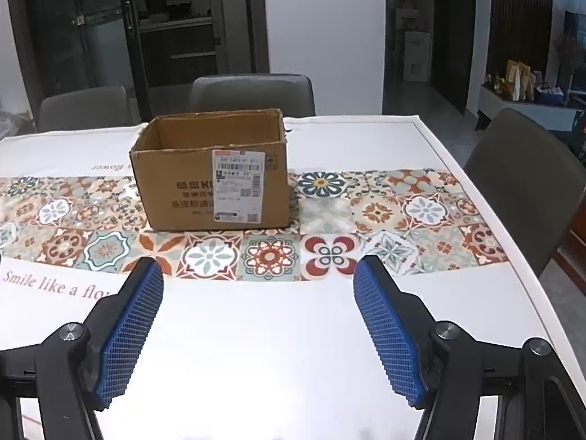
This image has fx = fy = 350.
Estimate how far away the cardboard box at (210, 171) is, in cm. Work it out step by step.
Actual span ≈ 22.7 cm
Endpoints: (134, 176), (286, 167)
Span in pixels = √((286 − 134)² + (176 − 167)²) = 152 px
Depth = focal length × actual span / span in pixels = 350 × 22.7 / 152 = 52.3 cm
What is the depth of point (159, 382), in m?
0.326
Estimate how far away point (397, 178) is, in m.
0.648
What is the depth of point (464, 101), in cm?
269.7
